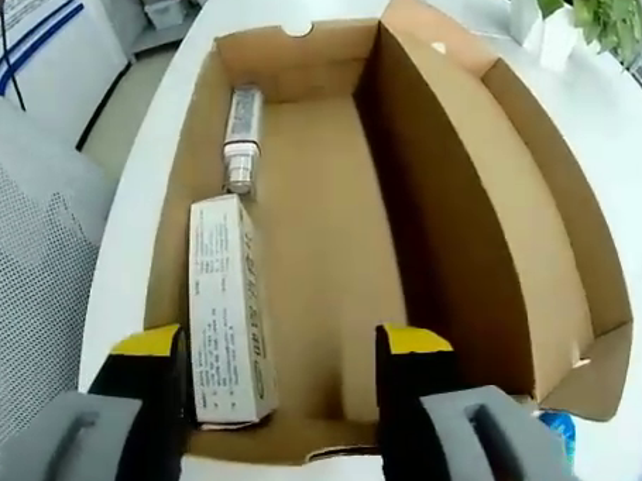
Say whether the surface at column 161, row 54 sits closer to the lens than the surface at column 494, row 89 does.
No
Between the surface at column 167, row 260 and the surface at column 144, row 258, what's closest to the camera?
surface at column 167, row 260
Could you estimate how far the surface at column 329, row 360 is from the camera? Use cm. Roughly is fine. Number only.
18
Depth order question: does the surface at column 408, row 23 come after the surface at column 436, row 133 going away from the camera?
Yes
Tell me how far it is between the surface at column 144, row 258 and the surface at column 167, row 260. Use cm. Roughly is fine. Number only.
11
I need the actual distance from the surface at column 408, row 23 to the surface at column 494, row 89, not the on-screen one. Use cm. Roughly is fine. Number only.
12
